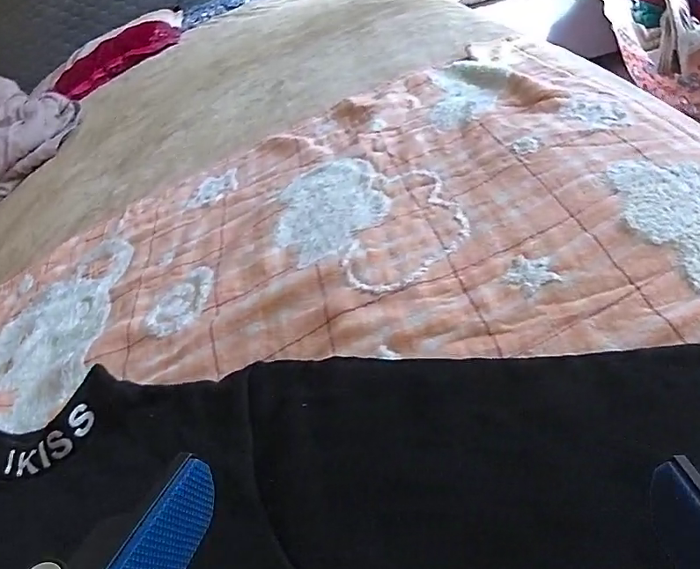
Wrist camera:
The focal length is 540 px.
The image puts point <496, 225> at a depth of 33.7 cm.
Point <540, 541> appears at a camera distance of 18.0 cm.
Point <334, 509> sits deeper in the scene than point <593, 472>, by 3.2 cm.
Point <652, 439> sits 19.1 cm from the camera.
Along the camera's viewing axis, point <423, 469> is 22.5 cm out.
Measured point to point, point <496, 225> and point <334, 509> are 20.4 cm apart.
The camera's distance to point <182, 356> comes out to 35.4 cm.
